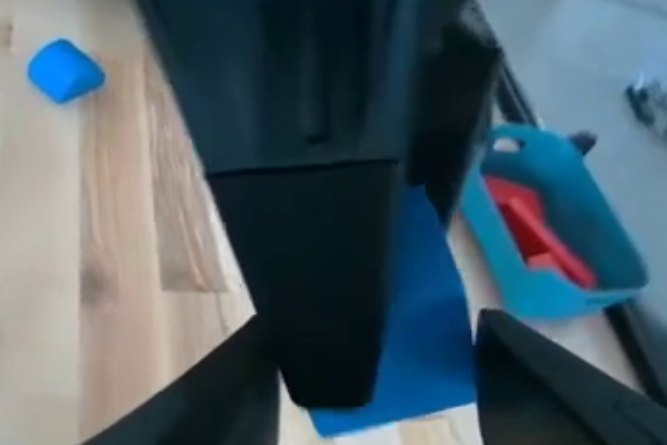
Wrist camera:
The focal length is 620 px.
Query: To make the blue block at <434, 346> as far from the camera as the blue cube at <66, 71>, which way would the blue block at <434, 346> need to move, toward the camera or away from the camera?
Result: away from the camera
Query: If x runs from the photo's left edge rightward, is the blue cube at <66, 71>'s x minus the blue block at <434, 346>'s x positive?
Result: no
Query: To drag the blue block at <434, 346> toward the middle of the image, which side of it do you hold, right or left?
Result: left
